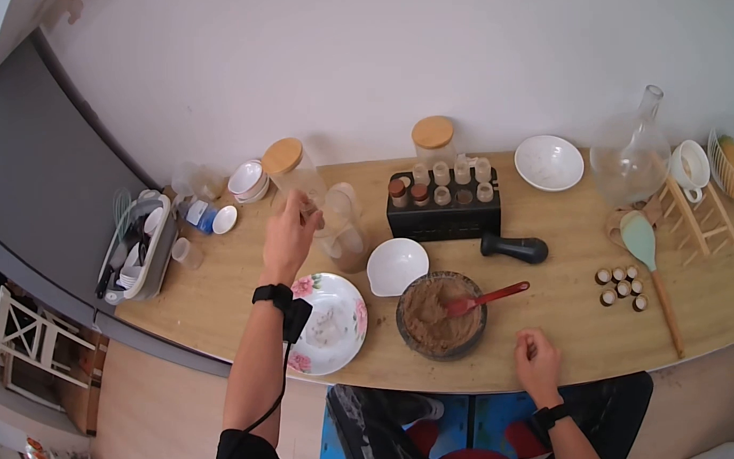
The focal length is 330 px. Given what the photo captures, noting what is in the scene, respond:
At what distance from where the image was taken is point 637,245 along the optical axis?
46.7 centimetres

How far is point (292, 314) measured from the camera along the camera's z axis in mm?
454

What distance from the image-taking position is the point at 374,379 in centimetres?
53.8

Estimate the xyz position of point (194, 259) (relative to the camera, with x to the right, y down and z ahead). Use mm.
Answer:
(-492, 94, 841)

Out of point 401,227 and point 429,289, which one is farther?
point 401,227

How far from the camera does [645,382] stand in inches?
16.74

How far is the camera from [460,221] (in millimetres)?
594

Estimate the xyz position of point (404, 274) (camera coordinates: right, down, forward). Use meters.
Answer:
(0.065, 0.079, 0.572)

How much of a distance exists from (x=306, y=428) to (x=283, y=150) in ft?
3.489

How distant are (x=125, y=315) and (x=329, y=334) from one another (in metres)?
0.725

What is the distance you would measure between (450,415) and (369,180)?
0.787 metres

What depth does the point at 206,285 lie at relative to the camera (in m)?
0.782

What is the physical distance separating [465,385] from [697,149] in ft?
2.186

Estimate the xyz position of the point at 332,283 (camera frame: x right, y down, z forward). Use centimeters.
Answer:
(-6.8, 10.5, 63.2)

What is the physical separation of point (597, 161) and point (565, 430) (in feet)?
1.599

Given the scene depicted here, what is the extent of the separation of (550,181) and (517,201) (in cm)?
8.6

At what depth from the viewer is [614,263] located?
48.6 cm

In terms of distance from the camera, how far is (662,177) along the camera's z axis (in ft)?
1.607

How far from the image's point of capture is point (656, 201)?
488 millimetres
